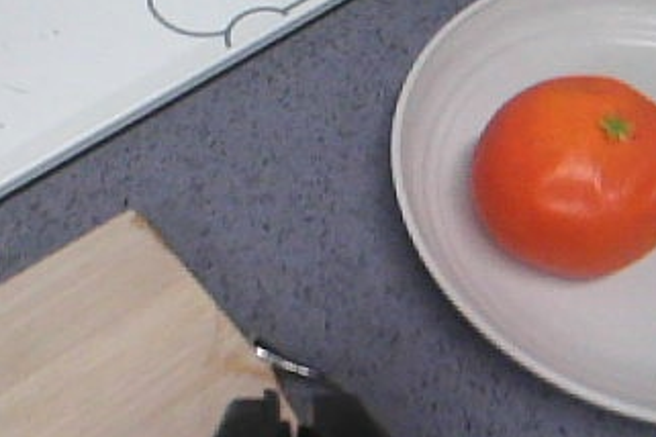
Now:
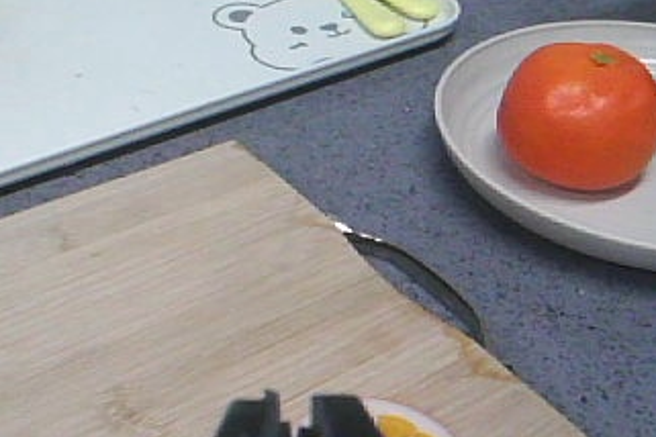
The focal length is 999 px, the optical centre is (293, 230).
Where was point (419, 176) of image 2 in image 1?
[371, 232]
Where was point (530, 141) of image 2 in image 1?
[512, 221]
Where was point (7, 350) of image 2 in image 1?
out of view
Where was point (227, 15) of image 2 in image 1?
out of view
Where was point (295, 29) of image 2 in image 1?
out of view
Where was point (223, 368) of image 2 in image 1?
out of view
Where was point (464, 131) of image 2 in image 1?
[427, 160]
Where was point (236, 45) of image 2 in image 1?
out of view
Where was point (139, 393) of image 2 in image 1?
out of view
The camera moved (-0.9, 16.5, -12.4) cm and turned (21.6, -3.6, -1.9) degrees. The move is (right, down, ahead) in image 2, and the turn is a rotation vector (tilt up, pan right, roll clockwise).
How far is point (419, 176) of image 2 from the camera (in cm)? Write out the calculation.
Same point in image 1: (371, 232)
Lens distortion: small
With the camera's turn undone = (371, 232) rotated by (-21.6, 3.6, 1.9) degrees = (437, 633)
Shift in y = 633 - 176 = 457 px
Pixels from centre = 633 - 230 = 403 px
Depth = (focal length · move down - pixels from centre · move ahead) / shift = (999 · 16.5 - 403 · (-12.4)) / 457 = (16483.5 - (-4997.2)) / 457 = 21480.7 / 457 = 47.0 cm
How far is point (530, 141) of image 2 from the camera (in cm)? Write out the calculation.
Same point in image 1: (512, 221)
Lens distortion: small
With the camera's turn undone = (512, 221) rotated by (-21.6, 3.6, 1.9) degrees = (592, 628)
Shift in y = 628 - 141 = 487 px
Pixels from centre = 628 - 230 = 398 px
Depth = (focal length · move down - pixels from centre · move ahead) / shift = (999 · 16.5 - 398 · (-12.4)) / 487 = (16483.5 - (-4935.2)) / 487 = 21418.7 / 487 = 44.0 cm
